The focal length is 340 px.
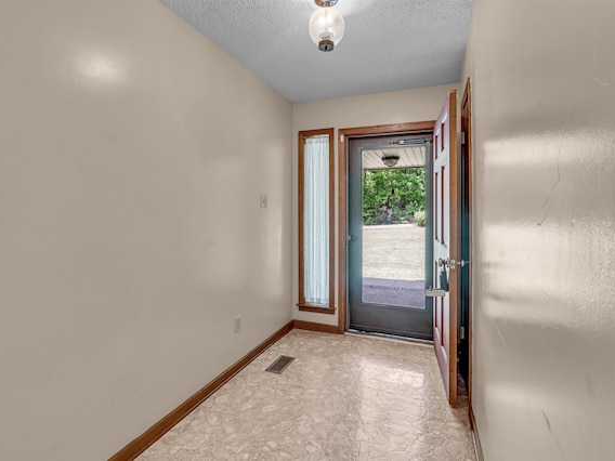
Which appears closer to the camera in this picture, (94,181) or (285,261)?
(94,181)

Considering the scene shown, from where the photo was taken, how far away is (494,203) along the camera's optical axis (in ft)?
4.13

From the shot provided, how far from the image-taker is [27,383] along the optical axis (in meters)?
1.31

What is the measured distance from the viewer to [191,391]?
7.07ft

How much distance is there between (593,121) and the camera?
1.62ft

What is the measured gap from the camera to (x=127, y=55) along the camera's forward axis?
1.71m

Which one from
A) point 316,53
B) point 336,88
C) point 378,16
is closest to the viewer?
point 378,16

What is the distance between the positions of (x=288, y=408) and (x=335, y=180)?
2.09m

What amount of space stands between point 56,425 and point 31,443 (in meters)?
0.09

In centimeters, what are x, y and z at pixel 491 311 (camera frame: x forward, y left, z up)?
(132, -74, -32)

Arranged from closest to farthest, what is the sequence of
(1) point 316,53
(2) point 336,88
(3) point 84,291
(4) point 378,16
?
(3) point 84,291, (4) point 378,16, (1) point 316,53, (2) point 336,88

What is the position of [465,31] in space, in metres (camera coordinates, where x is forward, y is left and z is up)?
(2.18, -1.04, 1.30)

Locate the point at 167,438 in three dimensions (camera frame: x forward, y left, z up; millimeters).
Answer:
(1877, 772, -1151)

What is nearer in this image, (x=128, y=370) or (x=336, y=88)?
(x=128, y=370)

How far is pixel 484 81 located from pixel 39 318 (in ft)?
6.93

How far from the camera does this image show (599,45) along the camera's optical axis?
18.8 inches

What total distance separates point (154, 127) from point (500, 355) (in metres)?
1.96

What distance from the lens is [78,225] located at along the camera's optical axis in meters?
1.49

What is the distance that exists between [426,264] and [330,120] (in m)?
1.73

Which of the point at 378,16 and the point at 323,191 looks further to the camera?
the point at 323,191

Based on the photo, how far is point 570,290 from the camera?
0.58 m

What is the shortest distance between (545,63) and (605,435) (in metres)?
0.69

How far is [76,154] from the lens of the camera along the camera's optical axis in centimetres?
148
